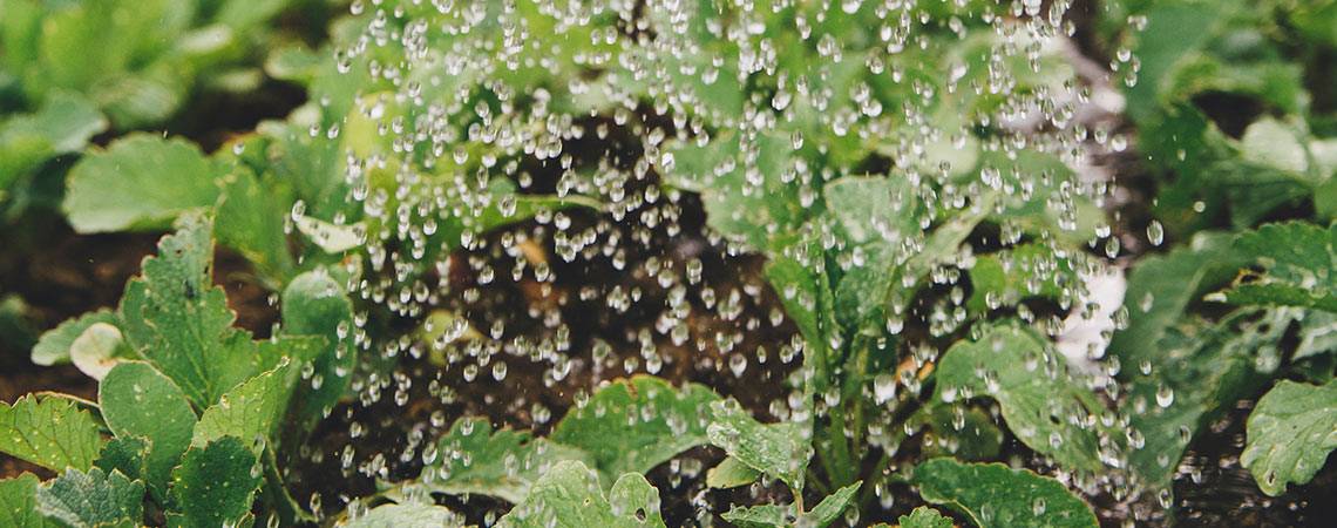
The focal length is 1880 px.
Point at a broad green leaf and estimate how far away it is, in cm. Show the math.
Position in the image: (188, 318)
Opposite edges: (163, 237), (212, 403)
Apparent size = sqrt((212 - 163)^2 + (403 - 237)^2) = 173 px
True size ≈ 7.0 cm
Distance = focal length * true size / apparent size = 1880 * 7.0 / 173 = 76.1 cm
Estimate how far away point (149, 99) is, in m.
1.05
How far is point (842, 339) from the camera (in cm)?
78.8
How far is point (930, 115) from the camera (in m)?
0.95
